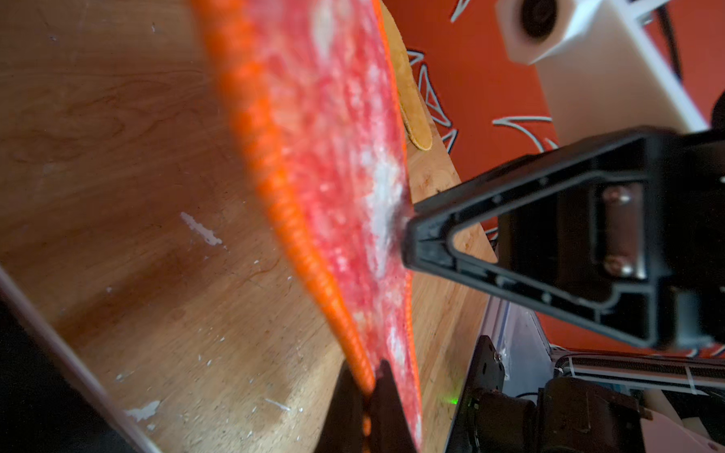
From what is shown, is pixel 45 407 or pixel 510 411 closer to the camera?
pixel 45 407

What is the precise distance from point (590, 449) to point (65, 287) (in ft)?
1.244

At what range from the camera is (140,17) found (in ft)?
0.540

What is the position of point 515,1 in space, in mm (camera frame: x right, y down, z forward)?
(69, -95, 119)

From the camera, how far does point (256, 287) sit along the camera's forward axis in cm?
18.3

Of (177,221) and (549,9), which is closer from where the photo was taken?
(549,9)

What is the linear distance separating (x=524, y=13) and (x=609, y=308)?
0.122 metres

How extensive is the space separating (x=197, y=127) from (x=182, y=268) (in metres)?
0.086

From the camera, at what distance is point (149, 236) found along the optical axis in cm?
14.8

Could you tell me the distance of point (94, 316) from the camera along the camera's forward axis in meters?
0.127

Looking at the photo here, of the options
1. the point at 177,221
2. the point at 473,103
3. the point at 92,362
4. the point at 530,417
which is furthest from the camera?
the point at 473,103

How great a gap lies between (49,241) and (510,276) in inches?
7.76

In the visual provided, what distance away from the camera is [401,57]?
0.373 m

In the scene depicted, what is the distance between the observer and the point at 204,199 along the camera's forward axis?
6.72 inches

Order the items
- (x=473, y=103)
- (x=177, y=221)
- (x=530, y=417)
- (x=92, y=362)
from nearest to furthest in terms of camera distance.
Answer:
(x=92, y=362) < (x=177, y=221) < (x=530, y=417) < (x=473, y=103)

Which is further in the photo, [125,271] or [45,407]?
[125,271]

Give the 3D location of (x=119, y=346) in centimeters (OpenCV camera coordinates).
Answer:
(-11.6, 5.3, 13.1)

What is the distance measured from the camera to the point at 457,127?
475mm

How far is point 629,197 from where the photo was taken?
0.324 ft

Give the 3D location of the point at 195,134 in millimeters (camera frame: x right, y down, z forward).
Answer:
(-107, -56, 174)

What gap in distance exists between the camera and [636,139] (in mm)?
97

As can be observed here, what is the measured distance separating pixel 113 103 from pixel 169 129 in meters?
0.027

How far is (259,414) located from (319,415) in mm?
45
